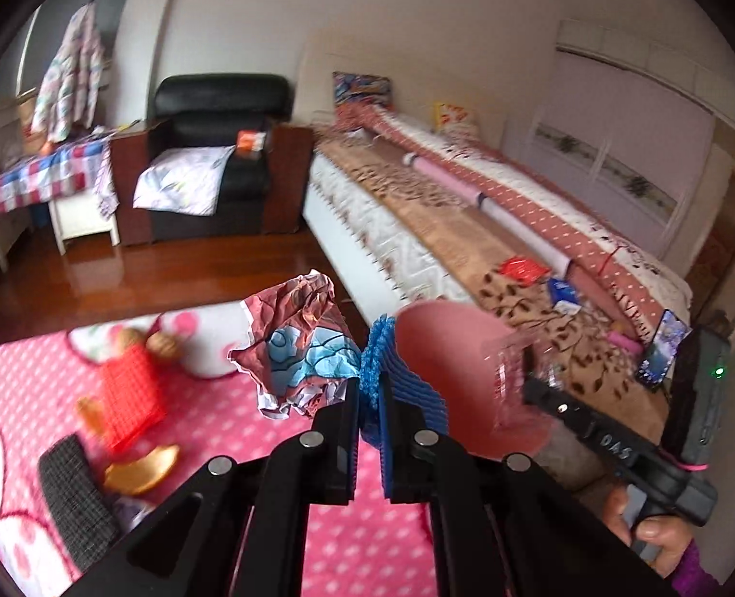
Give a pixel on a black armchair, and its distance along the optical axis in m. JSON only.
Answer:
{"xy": [217, 139], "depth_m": 1.245}

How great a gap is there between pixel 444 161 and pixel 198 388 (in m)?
0.96

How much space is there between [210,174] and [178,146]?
45.9cm

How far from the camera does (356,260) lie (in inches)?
38.13

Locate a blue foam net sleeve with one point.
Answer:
[400, 380]

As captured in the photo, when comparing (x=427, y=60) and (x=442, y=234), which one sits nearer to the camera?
(x=442, y=234)

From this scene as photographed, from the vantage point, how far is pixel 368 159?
39.84 inches

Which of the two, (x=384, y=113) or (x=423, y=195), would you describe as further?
(x=384, y=113)

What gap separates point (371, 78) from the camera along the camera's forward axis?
1.46 meters

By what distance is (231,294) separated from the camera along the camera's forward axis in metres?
1.04

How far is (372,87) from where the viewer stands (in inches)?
58.16

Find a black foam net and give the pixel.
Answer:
(75,500)

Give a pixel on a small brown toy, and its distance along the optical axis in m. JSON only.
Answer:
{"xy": [162, 344], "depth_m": 0.223}

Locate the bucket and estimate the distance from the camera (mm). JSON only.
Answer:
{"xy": [448, 357], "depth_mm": 414}

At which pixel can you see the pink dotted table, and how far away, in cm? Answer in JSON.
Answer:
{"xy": [362, 548], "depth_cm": 16.2}

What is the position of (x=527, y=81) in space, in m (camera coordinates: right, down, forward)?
(1.498, -2.072, 1.937)

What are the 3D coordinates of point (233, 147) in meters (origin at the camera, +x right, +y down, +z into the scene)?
(-0.659, -0.748, 1.223)

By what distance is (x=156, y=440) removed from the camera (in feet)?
0.59

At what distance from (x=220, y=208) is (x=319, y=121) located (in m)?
0.88

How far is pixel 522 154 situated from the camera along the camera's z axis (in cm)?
250.9

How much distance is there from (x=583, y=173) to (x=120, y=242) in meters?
3.41

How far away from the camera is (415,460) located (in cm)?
7.0

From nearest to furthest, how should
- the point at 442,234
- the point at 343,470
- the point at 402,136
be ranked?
1. the point at 343,470
2. the point at 442,234
3. the point at 402,136
